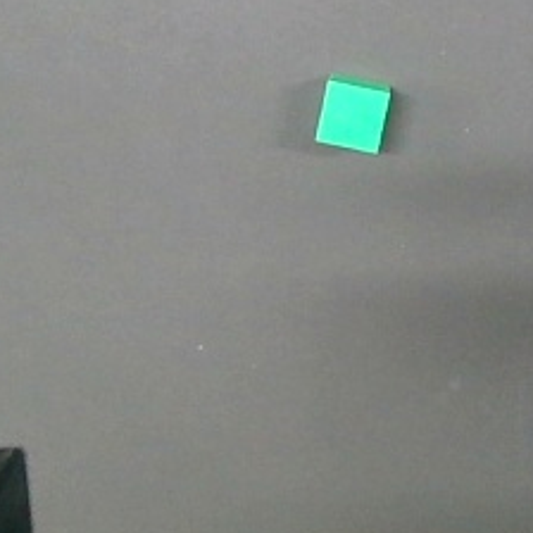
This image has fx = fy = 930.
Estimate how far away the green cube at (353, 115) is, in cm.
53.0
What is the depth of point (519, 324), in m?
0.568
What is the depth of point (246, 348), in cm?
57.3
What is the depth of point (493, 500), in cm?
59.2
